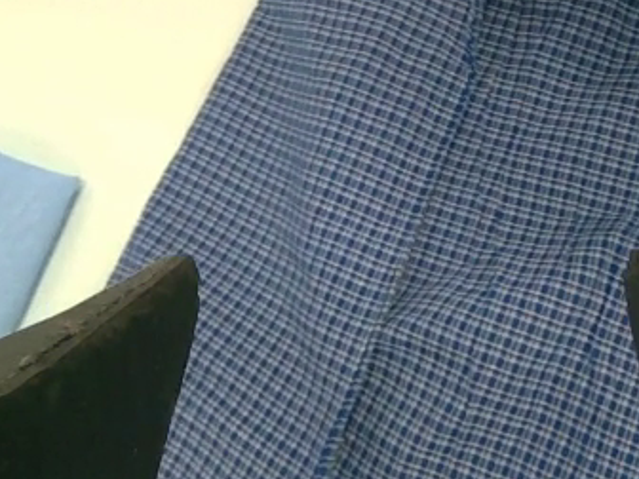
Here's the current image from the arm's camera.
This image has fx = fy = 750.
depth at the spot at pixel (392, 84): 15.0 in
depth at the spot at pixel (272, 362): 14.6 in
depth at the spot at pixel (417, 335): 13.8 in
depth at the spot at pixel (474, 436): 13.1 in
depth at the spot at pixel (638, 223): 12.9 in
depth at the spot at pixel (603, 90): 13.5 in
